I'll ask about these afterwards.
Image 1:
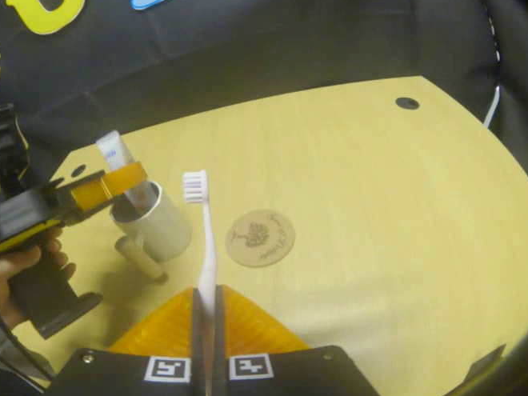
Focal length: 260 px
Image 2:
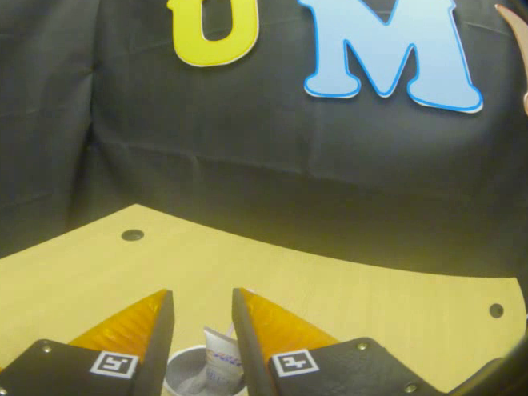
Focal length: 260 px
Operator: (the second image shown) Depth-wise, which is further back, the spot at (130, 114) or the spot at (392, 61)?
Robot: the spot at (130, 114)
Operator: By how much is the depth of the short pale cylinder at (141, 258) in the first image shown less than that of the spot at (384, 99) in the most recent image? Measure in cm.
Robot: 19.1 cm
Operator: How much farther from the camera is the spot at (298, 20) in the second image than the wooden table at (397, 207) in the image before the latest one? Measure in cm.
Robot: 14.0 cm
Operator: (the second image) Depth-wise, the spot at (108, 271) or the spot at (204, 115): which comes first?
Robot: the spot at (108, 271)
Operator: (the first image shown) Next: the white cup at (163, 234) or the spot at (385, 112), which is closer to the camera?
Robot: the white cup at (163, 234)
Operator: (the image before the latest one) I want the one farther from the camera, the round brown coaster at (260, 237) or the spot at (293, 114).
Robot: the spot at (293, 114)
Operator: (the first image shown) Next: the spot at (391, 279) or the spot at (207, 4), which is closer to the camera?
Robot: the spot at (391, 279)
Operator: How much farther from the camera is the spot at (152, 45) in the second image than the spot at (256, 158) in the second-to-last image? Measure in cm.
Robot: 18.0 cm
